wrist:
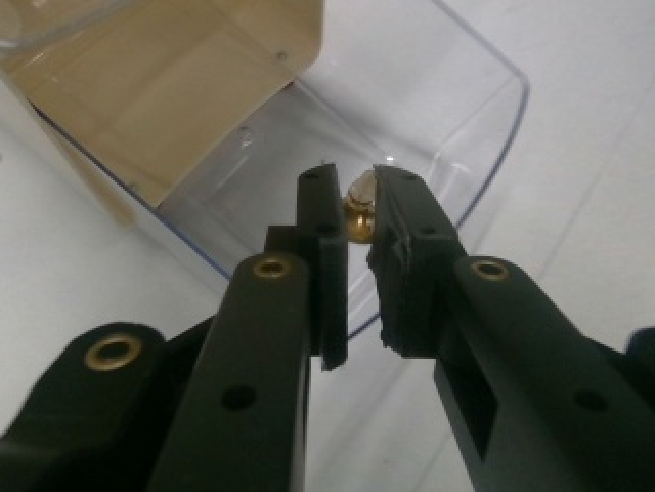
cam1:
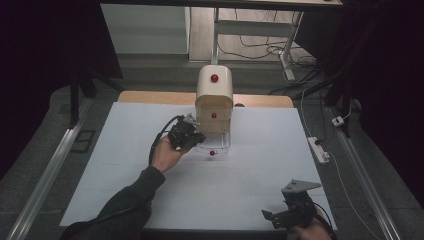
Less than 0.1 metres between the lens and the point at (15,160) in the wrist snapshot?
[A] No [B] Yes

A

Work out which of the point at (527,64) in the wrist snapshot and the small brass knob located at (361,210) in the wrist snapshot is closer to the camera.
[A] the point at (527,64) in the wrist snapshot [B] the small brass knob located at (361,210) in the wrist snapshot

B

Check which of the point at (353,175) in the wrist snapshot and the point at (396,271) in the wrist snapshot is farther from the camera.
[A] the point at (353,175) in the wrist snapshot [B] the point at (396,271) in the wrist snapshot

A

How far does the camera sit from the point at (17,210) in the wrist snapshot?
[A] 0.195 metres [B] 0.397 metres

A

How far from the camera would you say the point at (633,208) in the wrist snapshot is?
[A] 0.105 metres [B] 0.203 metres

B

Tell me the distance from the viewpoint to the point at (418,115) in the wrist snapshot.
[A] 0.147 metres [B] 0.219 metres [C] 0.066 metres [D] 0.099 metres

B

